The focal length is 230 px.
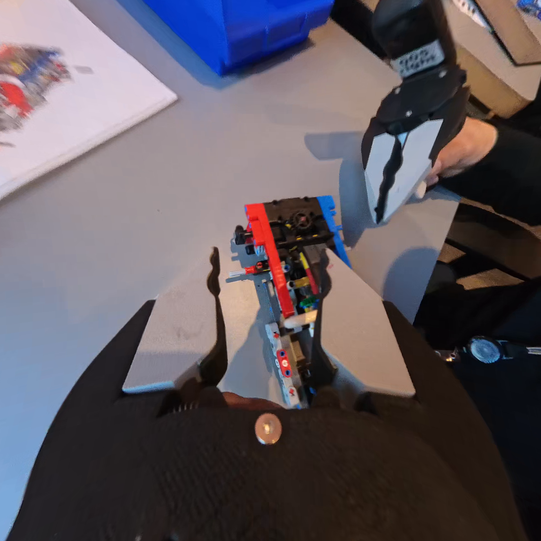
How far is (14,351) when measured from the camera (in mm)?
170

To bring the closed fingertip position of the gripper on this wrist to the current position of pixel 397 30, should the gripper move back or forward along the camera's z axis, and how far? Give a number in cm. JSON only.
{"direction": "forward", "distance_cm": 3.7}

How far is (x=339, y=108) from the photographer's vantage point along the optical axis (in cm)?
33.6

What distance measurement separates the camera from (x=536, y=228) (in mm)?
1015

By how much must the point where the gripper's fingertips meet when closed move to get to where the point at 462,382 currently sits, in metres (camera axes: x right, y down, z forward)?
(0.214, 0.140, 0.100)

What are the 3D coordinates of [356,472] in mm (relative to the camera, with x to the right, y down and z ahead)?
(16, 39, 44)

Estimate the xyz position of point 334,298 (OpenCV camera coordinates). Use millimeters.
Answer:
(26, 11, 92)

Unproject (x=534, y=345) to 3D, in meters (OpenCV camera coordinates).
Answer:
(0.265, 0.075, 0.228)

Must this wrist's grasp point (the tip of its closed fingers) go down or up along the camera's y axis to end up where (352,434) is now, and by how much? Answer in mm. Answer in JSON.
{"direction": "down", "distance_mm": 50}

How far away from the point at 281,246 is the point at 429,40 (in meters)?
0.220

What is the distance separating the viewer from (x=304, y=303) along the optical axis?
0.177m

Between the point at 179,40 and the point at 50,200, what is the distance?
0.264 meters

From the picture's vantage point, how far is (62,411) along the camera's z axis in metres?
0.056

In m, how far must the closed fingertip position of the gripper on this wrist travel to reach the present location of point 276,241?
0.044

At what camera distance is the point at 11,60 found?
0.745ft

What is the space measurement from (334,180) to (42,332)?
0.331m

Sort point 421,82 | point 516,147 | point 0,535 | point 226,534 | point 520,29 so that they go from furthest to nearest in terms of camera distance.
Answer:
1. point 520,29
2. point 516,147
3. point 421,82
4. point 0,535
5. point 226,534

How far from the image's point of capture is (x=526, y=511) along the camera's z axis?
193mm

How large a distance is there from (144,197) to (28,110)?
135 mm

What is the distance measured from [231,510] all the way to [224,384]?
0.568ft

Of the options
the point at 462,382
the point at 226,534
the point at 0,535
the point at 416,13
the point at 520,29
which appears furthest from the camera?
the point at 520,29

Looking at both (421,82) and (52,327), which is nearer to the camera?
(52,327)

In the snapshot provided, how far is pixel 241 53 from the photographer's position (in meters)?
0.267

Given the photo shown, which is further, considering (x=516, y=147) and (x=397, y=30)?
(x=516, y=147)

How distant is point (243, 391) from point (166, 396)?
0.159m

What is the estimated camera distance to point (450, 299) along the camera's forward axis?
323 mm
